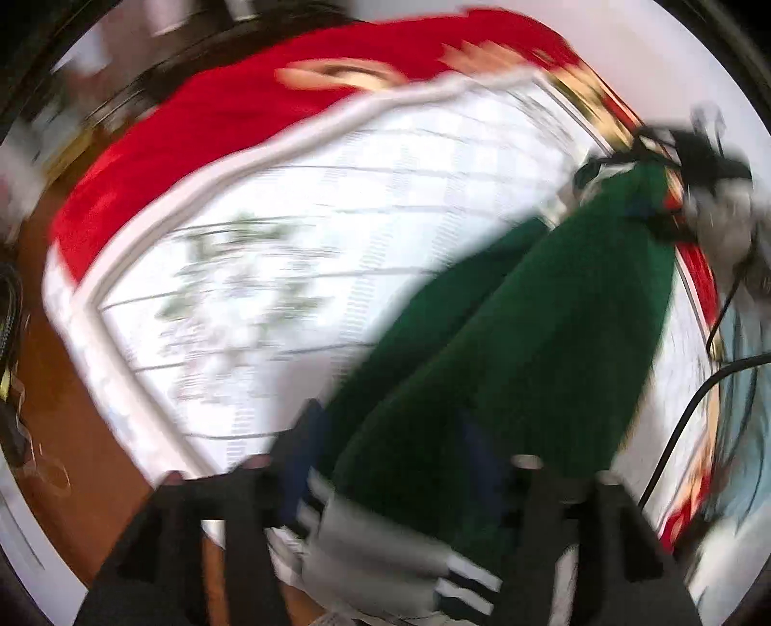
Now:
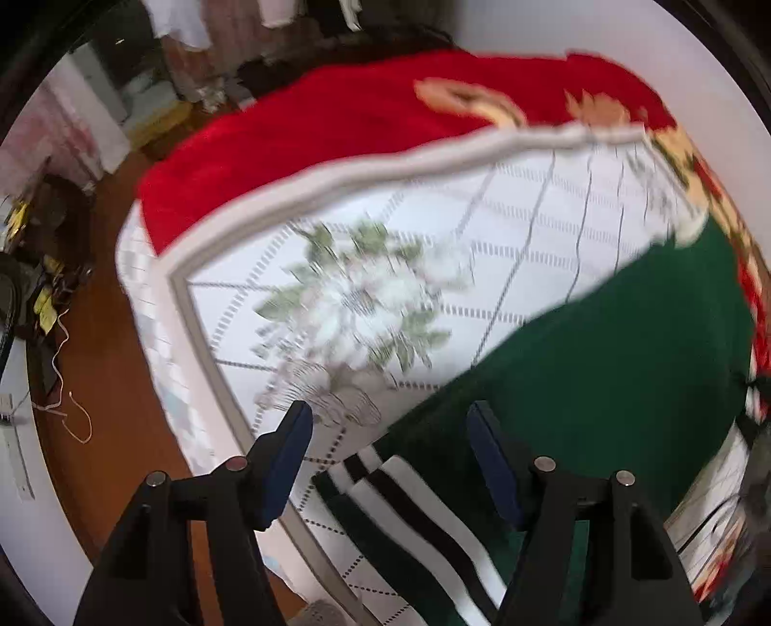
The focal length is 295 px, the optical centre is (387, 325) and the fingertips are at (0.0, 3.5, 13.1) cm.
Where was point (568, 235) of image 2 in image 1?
[448, 183]
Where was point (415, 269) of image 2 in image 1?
[289, 245]
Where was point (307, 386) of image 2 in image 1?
[210, 372]
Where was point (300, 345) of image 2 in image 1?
[197, 337]
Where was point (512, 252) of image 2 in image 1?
[387, 210]
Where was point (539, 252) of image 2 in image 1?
[417, 205]
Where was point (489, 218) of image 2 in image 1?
[361, 182]
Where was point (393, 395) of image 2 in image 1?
[283, 365]
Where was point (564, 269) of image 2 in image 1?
[446, 216]
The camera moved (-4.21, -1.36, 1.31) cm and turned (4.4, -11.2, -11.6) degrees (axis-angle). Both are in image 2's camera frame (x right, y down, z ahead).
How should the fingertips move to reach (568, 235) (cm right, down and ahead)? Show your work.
Same point in image 1: (448, 183)
Lens distortion: too large to triangulate
Depth ≈ 23.4 cm
Right of the camera ≈ 17.3 cm
Down from the camera ≈ -8.6 cm
Offset = (right, down, depth) - fingertips = (17.3, -8.6, 23.4) - (0.0, 3.5, 13.1) = (17.3, -12.1, 10.3) cm
Would the fingertips close on that exact spot? no
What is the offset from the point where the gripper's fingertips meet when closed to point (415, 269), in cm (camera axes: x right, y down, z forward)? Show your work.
Same point in image 1: (289, 245)
Lens distortion: too large to triangulate
Depth ≈ 21.5 cm
Right of the camera = (x - centre x) · depth / focal length = (415 - 387) · 21.5 / 295 = 2.0 cm
Down from the camera = (y - centre y) · depth / focal length = (269 - 325) · 21.5 / 295 = -4.1 cm
Offset = (right, down, depth) - fingertips = (2.0, -4.1, 21.5) - (0.0, 3.5, 13.1) = (2.0, -7.6, 8.4) cm
Would the fingertips close on that exact spot? no
